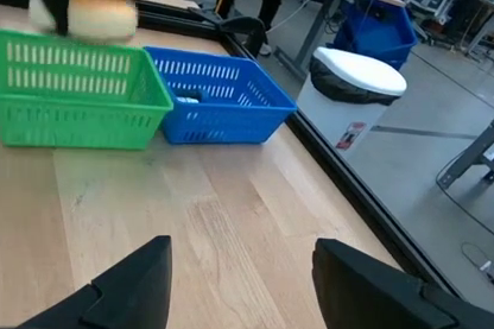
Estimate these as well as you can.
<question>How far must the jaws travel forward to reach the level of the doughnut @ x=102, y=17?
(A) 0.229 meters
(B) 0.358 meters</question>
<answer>A</answer>
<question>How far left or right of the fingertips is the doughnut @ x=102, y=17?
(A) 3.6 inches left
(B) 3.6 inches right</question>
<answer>A</answer>
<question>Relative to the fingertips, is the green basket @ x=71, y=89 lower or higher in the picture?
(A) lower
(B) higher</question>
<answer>B</answer>
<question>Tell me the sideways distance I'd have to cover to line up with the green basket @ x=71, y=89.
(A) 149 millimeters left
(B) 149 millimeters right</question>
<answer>A</answer>
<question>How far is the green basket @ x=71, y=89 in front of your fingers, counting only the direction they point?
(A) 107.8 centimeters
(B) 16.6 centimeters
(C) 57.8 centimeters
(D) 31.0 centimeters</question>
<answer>D</answer>
